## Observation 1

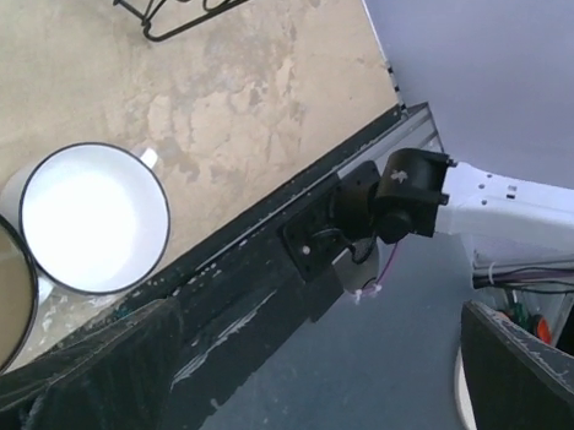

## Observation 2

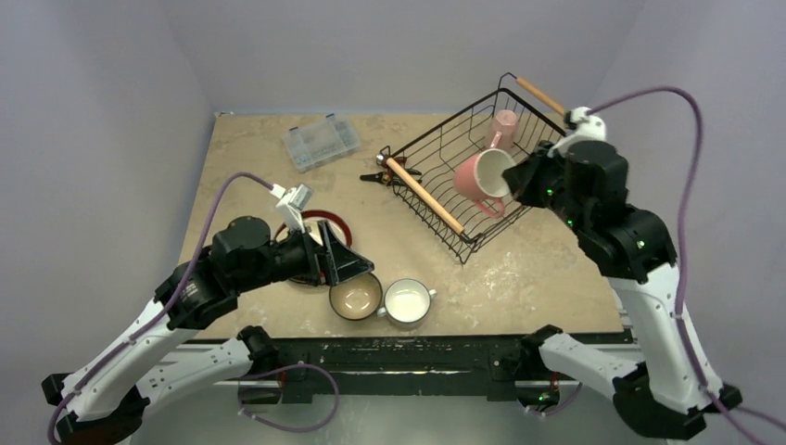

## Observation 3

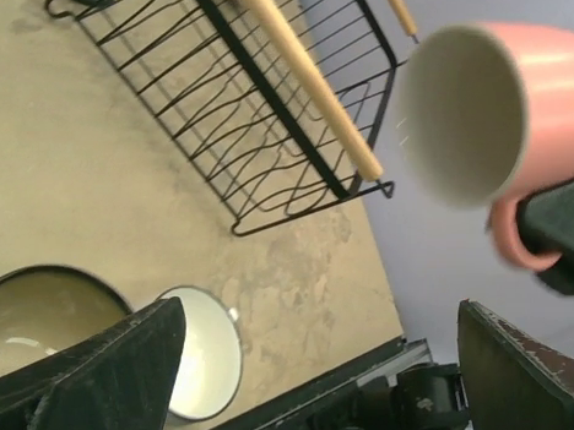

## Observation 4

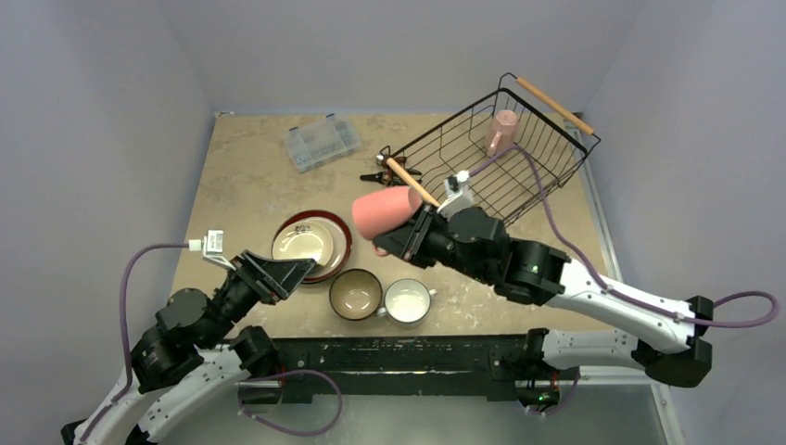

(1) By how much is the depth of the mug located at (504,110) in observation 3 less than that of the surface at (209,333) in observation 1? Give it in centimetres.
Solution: 26 cm
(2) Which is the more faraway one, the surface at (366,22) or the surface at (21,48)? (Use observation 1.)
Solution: The surface at (366,22)
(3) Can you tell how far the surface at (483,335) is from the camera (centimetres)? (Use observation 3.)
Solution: 11 cm
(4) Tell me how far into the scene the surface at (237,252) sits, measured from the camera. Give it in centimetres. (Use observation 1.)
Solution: 53 cm
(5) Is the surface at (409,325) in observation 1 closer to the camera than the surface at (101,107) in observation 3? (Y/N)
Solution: N
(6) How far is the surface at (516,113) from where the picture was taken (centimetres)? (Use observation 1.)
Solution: 73 cm
